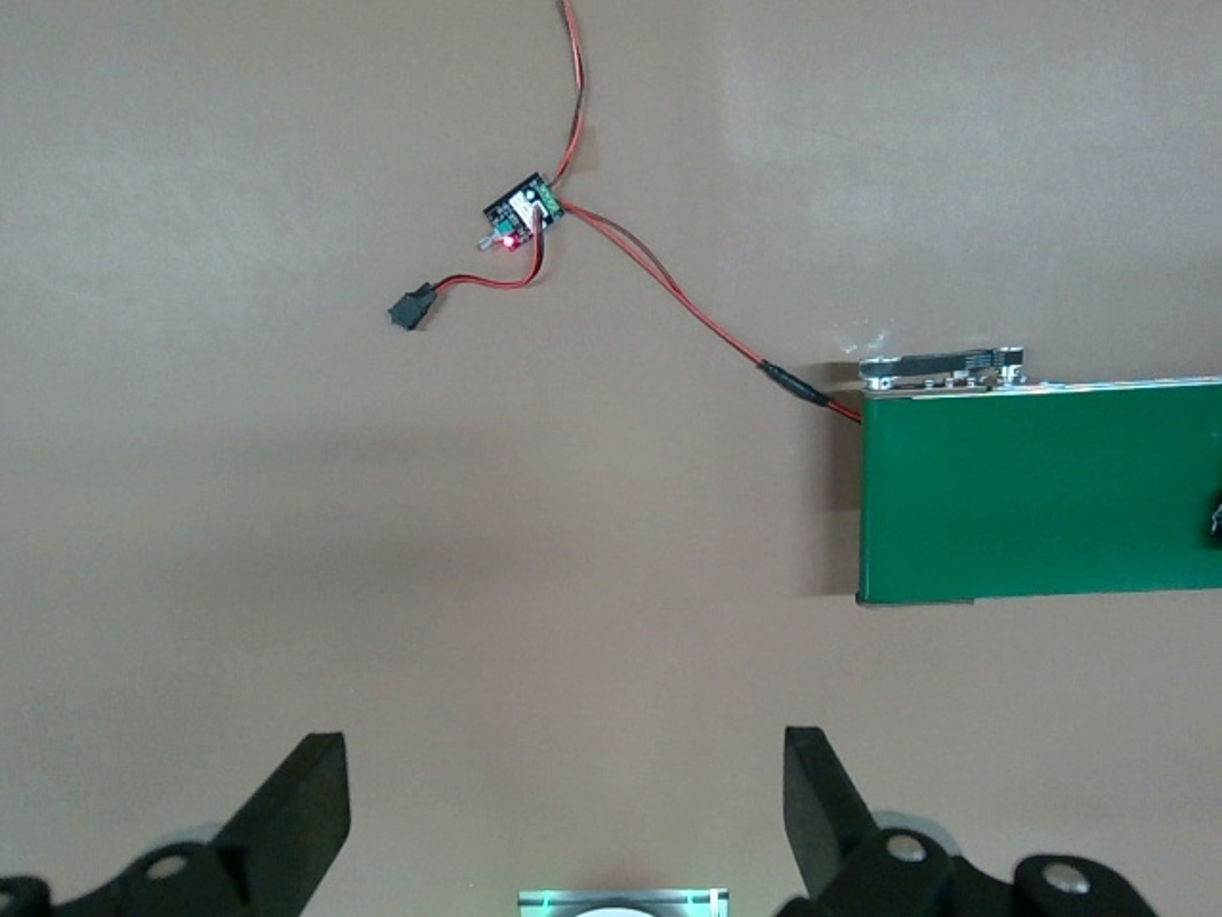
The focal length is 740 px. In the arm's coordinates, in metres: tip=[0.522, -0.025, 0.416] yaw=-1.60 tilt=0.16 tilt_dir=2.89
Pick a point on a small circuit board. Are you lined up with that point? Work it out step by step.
Small circuit board: at (510, 214)
Going straight down, the gripper lands at: (623, 412)
Gap right in the picture: about -0.079 m
Gap up in the picture: about 0.147 m
Picture right, in the arm's axes = (cos(yaw), sin(yaw)) = (cos(-1.60), sin(-1.60)) = (-0.029, -1.000)
Picture up, in the arm's axes = (-sin(yaw), cos(yaw)) = (1.000, -0.029)
Move = gap right * picture right + gap up * picture up = -0.079 * (-0.029, -1.000) + 0.147 * (1.000, -0.029) = (0.149, 0.075) m
New position = tip + move = (0.522, -0.025) + (0.149, 0.075) = (0.671, 0.050) m
Length of the move = sqrt(0.149^2 + 0.075^2) = 0.167 m
Lined up (within 0.02 m)? 0.167 >= 0.02, so no
